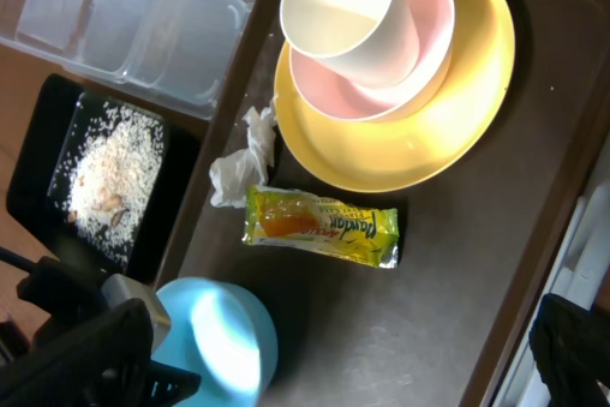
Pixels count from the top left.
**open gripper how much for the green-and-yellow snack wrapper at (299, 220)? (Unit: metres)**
0.043

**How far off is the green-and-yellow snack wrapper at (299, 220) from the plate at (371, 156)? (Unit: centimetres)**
7.6

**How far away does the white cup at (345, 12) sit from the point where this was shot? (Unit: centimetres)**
23.1

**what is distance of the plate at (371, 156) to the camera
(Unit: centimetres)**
29.6

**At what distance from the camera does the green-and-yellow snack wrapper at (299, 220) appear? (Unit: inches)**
12.3

